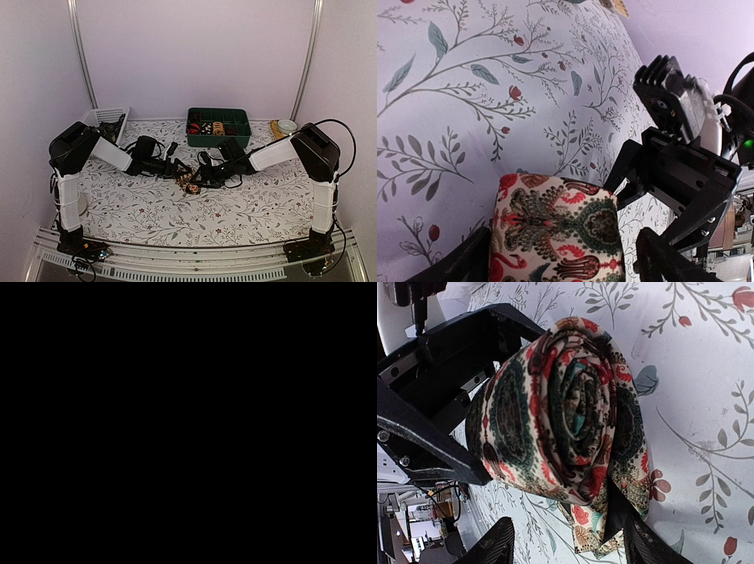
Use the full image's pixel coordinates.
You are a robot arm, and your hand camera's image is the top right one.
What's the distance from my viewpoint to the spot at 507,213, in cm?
about 7.9 centimeters
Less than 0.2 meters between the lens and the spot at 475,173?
yes
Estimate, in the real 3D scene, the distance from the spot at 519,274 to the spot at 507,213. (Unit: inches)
about 1.0 inches
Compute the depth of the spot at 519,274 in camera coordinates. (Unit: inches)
about 2.6 inches
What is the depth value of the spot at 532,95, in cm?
about 15.2 centimeters
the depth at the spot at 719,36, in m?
about 0.441 meters
